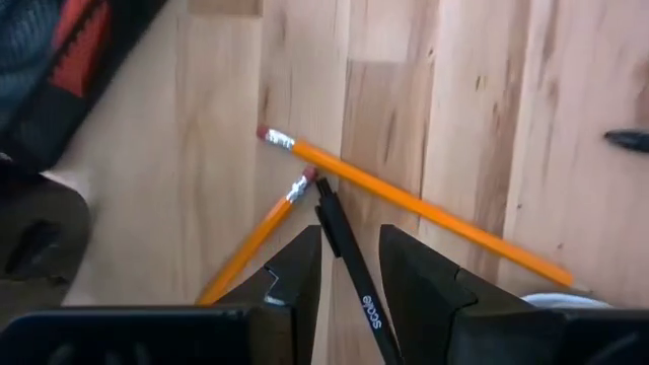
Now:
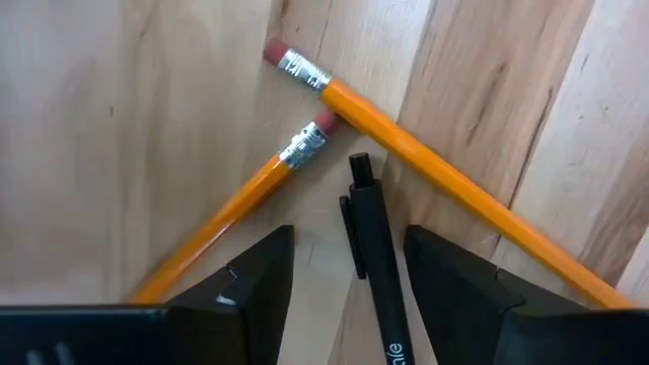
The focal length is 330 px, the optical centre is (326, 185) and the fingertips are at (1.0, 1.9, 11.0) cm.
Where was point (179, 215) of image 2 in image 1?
[219, 245]
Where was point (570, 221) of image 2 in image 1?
[461, 198]
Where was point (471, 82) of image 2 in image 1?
[378, 125]
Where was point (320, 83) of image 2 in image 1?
[290, 144]
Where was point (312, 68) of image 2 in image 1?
[284, 137]
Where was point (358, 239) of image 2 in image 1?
[331, 231]
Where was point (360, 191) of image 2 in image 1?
[325, 199]
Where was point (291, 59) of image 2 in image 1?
[272, 134]
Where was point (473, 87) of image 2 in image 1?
[380, 128]
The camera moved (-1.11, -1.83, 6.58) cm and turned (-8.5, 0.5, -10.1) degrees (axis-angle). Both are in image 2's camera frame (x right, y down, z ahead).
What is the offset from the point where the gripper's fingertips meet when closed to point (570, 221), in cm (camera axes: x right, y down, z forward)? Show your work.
In image 1: (461, 198)
Lens distortion: small
Corrected for the turn = (461, 198) rotated by (8.5, -0.5, 10.1) degrees = (458, 172)
Shift in x = 458 - 570 = -112 px
Pixels from centre = 458 - 326 = 132 px
Depth = (focal length * move right - pixels from centre * move ahead) / shift = (330 * (-1.11) - 132 * 6.58) / (-112) = (-366.3 - 868.56) / (-112) = -1234.86 / (-112) = 11.0 cm
Right of the camera = (x - centre x) * depth / focal length = (570 - 326) * 11.0 / 330 = 8.1 cm
Down from the camera = (y - centre y) * depth / focal length = (221 - 185) * 11.0 / 330 = 1.2 cm
Offset = (right, down, depth) - fingertips = (8.1, 1.2, 11.0) - (1.0, 1.9, 11.0) = (7.1, -0.7, 0.0) cm
If I closed now, would that point be between the fingertips? no
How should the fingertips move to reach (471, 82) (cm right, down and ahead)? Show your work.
In image 1: (378, 125)
Lens distortion: small
Corrected for the turn = (378, 125) rotated by (8.5, -0.5, 10.1) degrees = (391, 83)
Shift in x = 391 - 471 = -80 px
Pixels from centre = 391 - 326 = 65 px
Depth = (focal length * move right - pixels from centre * move ahead) / shift = (330 * (-1.11) - 65 * 6.58) / (-80) = (-366.3 - 427.7) / (-80) = -794 / (-80) = 9.9 cm
Right of the camera = (x - centre x) * depth / focal length = (471 - 326) * 9.9 / 330 = 4.3 cm
Down from the camera = (y - centre y) * depth / focal length = (82 - 185) * 9.9 / 330 = -3.1 cm
Offset = (right, down, depth) - fingertips = (4.3, -3.1, 9.9) - (1.0, 1.9, 11.0) = (3.3, -5.0, -1.1) cm
If I closed now, would that point be between the fingertips? no
